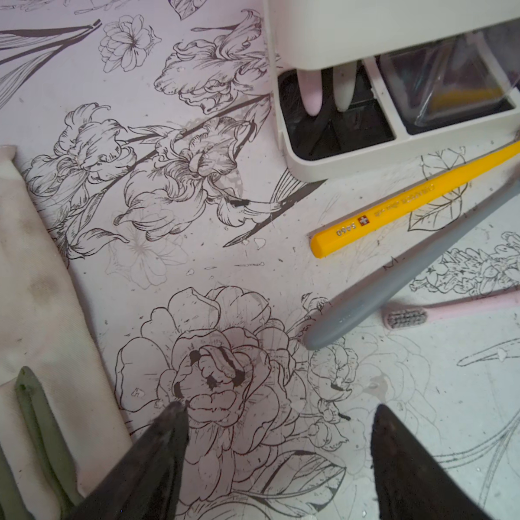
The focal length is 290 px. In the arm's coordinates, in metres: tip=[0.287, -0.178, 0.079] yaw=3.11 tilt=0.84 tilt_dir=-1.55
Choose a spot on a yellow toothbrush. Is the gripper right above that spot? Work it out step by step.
Yellow toothbrush: at (332, 239)
Where the gripper would land: (287, 401)
Error right in the image ≈ 0.029 m
Error up in the image ≈ 0.085 m
Image right, in the arm's axes = (cos(yaw), sin(yaw)) = (cos(3.11), sin(3.11)) = (-1.000, 0.032)
Image up, in the arm's axes = (-sin(yaw), cos(yaw)) = (-0.032, -1.000)
Move = error right · image right + error up · image up = 0.029 · (-1.000, 0.032) + 0.085 · (-0.032, -1.000) = (-0.032, -0.084) m
Goal = tip + move = (0.287, -0.178) + (-0.032, -0.084) = (0.255, -0.262) m
Length of the move = √((-0.032)² + (-0.084)²) = 0.090 m
Lined up (within 0.02 m)? 0.090 ≥ 0.02, so no
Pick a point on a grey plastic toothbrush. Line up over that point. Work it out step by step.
Grey plastic toothbrush: at (346, 315)
Where the gripper would land: (287, 401)
Error right in the image ≈ 0.035 m
Error up in the image ≈ 0.042 m
Image right, in the arm's axes = (cos(yaw), sin(yaw)) = (cos(3.11), sin(3.11)) = (-1.000, 0.032)
Image up, in the arm's axes = (-sin(yaw), cos(yaw)) = (-0.032, -1.000)
Move = error right · image right + error up · image up = 0.035 · (-1.000, 0.032) + 0.042 · (-0.032, -1.000) = (-0.036, -0.041) m
Goal = tip + move = (0.287, -0.178) + (-0.036, -0.041) = (0.251, -0.219) m
Length of the move = √((-0.036)² + (-0.041)²) = 0.055 m
Lined up to begin with (within 0.02 m)? 0.055 ≥ 0.02, so no
